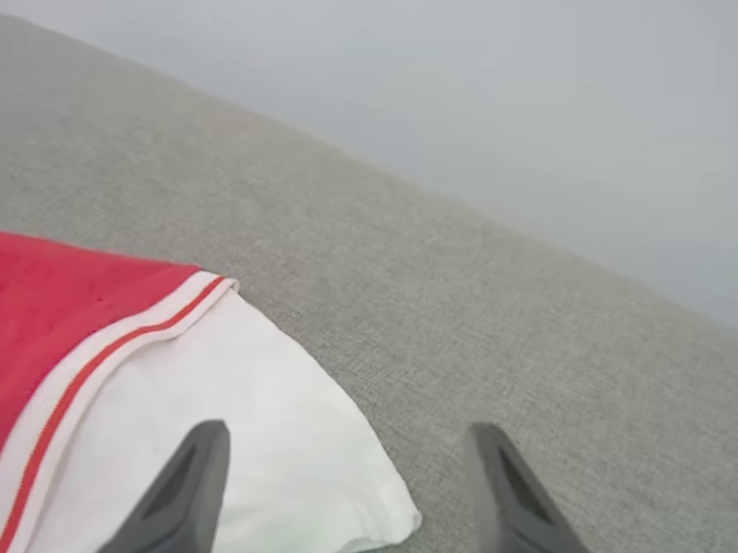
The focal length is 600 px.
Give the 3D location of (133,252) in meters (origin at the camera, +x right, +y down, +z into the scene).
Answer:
(-0.100, -0.010, 0.252)

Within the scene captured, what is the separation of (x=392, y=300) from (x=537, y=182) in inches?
10.95

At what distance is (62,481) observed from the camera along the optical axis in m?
0.167

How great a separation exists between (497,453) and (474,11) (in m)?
0.402

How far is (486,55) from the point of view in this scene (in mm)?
447

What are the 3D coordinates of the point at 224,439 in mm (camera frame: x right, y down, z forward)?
(-25, 28, 99)

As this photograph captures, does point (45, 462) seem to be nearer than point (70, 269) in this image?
Yes

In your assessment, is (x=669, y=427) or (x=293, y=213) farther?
(x=293, y=213)

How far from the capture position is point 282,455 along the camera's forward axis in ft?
0.597

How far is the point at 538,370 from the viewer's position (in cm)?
23.5

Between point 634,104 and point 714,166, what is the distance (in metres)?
0.067

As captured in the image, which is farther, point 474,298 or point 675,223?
point 675,223

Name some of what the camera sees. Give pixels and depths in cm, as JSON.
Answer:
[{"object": "pale wall", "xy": [535, 84], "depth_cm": 44.3}]

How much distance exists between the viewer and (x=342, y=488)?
178mm

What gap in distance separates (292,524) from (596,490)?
0.338ft

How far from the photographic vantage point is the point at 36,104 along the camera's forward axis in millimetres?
330

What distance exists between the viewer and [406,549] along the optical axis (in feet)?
0.576

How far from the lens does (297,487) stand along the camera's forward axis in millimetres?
176
